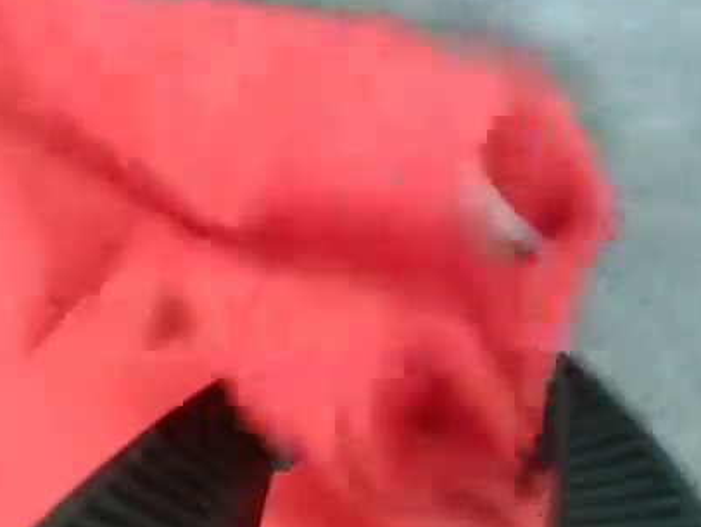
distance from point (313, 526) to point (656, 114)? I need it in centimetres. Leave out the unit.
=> 10
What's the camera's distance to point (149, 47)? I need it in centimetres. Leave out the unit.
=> 13
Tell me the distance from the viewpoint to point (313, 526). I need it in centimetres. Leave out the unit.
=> 14
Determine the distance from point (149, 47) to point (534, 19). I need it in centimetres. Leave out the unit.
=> 7
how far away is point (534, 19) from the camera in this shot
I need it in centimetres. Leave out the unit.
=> 14
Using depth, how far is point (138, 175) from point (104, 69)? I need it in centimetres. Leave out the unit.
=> 2
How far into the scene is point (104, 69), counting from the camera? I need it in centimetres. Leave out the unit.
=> 13
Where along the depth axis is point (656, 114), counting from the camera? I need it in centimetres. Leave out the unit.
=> 16
